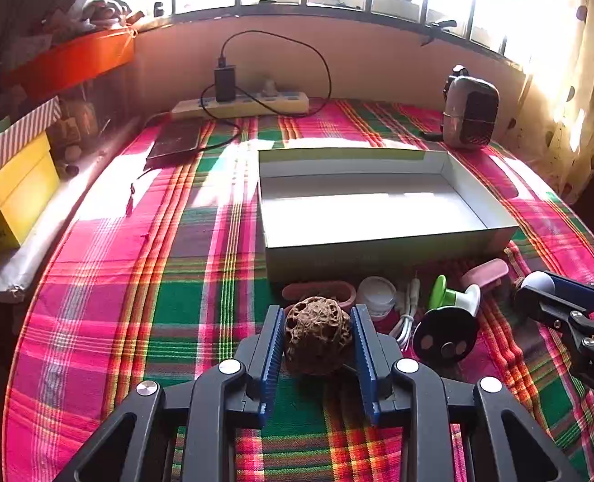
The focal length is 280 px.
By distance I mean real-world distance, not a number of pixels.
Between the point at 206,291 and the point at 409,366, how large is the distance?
0.522 feet

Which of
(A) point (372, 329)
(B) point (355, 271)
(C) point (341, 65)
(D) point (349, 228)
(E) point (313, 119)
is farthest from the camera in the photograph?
(C) point (341, 65)

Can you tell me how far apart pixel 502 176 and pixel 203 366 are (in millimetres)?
488

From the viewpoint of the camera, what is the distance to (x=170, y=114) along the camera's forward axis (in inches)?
17.81

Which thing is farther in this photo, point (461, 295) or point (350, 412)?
point (461, 295)

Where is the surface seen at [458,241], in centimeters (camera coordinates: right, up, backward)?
(13.7, 0.0, -20.9)

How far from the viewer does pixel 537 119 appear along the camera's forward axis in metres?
0.536

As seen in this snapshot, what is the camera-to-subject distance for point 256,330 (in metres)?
0.176

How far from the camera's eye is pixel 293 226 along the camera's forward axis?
24.7cm

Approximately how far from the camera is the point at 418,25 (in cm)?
44.7

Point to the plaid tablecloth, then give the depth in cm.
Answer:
(135,297), 18.9 cm

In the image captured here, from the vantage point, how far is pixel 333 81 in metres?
0.548

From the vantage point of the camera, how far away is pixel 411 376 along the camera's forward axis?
7.0 cm

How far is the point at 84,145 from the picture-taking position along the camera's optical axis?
374mm

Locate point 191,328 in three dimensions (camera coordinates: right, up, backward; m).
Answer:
(-0.073, -0.059, -0.174)

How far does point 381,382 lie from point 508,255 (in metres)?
0.250

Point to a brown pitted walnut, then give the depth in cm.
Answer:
(317, 335), 9.9 cm

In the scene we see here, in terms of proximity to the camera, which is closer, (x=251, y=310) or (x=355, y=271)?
(x=251, y=310)

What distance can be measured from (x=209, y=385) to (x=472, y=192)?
32.2cm
